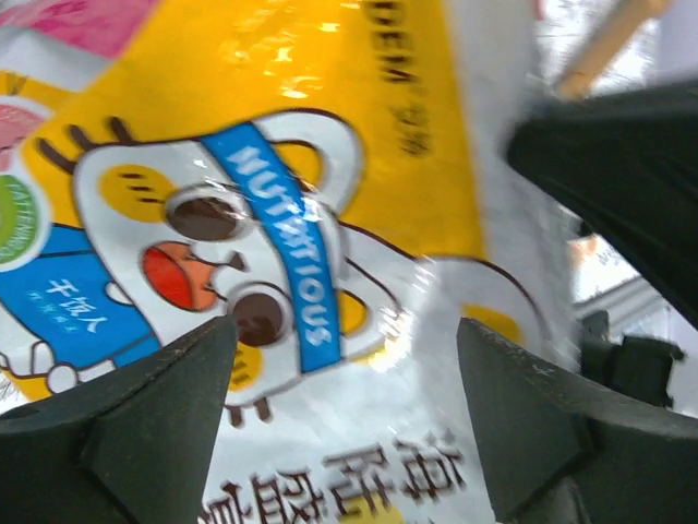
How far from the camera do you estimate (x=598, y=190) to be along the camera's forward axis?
0.392 feet

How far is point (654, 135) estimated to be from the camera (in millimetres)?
104

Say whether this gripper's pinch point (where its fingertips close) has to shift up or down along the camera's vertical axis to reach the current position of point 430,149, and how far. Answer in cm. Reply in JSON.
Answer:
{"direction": "up", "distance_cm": 5.4}

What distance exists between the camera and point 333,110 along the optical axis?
13.7 cm

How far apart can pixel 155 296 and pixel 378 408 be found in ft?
0.293

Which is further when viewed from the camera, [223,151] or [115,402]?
[223,151]

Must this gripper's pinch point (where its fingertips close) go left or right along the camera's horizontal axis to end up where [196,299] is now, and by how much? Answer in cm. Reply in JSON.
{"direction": "left", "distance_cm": 5.2}

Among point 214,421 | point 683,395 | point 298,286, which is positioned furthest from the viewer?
point 683,395

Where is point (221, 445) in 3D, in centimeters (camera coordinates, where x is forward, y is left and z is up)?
(17.4, 4.7, -6.9)

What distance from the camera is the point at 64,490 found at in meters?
0.062

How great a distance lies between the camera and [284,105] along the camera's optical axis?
0.136 metres

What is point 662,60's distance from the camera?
2.280 feet

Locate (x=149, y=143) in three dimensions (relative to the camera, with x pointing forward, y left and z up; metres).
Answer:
(0.144, 0.061, 0.036)

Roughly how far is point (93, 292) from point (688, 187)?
0.180 meters

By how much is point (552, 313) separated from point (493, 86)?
0.073 meters

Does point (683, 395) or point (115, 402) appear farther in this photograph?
point (683, 395)

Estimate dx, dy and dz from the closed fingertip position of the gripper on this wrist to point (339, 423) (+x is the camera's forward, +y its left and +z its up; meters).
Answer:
(0.024, 0.002, -0.039)

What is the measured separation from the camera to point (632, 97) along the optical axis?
0.110 meters

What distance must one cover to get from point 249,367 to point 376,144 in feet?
0.297

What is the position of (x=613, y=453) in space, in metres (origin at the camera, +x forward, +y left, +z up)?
(0.061, -0.035, -0.025)

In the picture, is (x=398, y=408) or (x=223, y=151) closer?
(x=223, y=151)

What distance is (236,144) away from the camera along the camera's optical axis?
14.1 centimetres

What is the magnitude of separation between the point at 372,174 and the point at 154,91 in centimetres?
6.9

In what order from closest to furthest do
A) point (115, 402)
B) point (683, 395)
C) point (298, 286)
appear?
point (115, 402) < point (298, 286) < point (683, 395)

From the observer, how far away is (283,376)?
171 mm

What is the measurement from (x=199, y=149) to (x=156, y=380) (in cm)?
7.7

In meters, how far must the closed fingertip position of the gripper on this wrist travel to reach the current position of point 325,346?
0.022
